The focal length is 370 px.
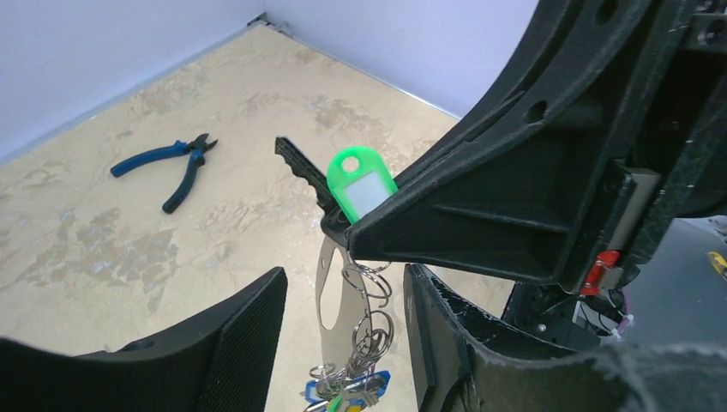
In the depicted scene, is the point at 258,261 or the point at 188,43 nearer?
the point at 258,261

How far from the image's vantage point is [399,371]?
436mm

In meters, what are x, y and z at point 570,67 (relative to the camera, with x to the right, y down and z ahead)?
(0.063, -0.044, 0.115)

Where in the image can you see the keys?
(347, 396)

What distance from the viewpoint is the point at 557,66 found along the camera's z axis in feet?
0.394

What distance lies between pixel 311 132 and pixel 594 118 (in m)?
0.568

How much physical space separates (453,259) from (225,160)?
52.2 cm

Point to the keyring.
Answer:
[329,292]

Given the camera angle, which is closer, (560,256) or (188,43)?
(560,256)

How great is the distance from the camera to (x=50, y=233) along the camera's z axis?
1.568 ft

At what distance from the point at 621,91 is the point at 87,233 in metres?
0.589

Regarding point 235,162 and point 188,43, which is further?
point 188,43

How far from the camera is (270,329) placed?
11.3cm

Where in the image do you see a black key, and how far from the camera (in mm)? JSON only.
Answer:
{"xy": [300, 167], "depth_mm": 134}

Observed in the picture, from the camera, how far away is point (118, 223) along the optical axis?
0.499m

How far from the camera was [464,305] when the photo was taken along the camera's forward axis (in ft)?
0.330

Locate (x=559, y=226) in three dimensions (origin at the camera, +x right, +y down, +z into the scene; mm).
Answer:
(70, 7, 134)

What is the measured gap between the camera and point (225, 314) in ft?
0.298

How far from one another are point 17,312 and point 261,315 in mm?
496

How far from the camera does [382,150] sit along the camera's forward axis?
645 millimetres
